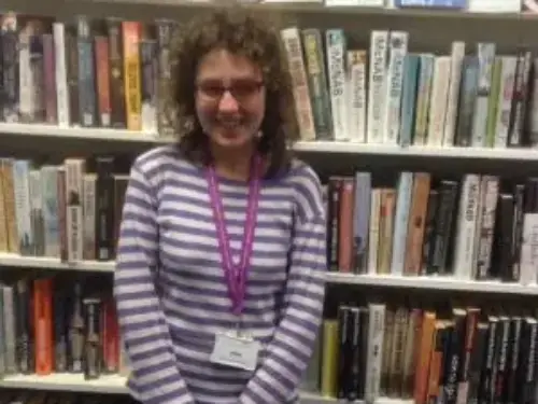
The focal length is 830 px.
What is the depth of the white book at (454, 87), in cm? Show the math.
Endpoints: (458, 41), (449, 146)
True size ≈ 20.4 cm
Size in pixels = √((458 − 449)² + (146 − 41)²) = 105 px
Distance = focal length × true size ÷ size in pixels = 830 × 20.4 ÷ 105 = 161.3 cm
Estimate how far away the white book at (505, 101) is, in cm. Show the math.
Endpoints: (509, 55), (500, 148)
True size ≈ 17.8 cm
Size in pixels = √((509 − 500)² + (148 − 55)²) = 93 px
Distance = focal length × true size ÷ size in pixels = 830 × 17.8 ÷ 93 = 158.9 cm
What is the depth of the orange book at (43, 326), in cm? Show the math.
Endpoints: (42, 278), (43, 374)
True size ≈ 20.6 cm
Size in pixels = √((43 − 42)² + (374 − 278)²) = 96 px
Distance = focal length × true size ÷ size in pixels = 830 × 20.6 ÷ 96 = 178.1 cm
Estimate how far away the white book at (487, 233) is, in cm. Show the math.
Endpoints: (490, 175), (485, 278)
True size ≈ 20.7 cm
Size in pixels = √((490 − 485)² + (278 − 175)²) = 103 px
Distance = focal length × true size ÷ size in pixels = 830 × 20.7 ÷ 103 = 166.8 cm
